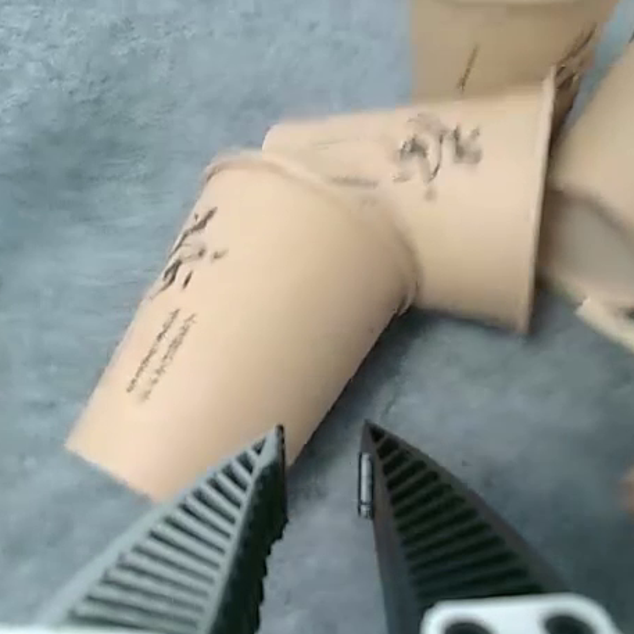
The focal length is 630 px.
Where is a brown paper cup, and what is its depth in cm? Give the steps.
Location: (278, 287)
Opposite edges: (149, 292), (341, 392)
Span in pixels = sqrt((341 - 149)^2 + (392 - 292)^2) = 216 px
True span: about 5.5 cm
Distance from the camera = focal length * true span / span in pixels = 630 * 5.5 / 216 = 16.0 cm
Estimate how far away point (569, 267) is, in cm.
20.1
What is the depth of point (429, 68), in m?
0.202
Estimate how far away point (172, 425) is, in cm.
13.8
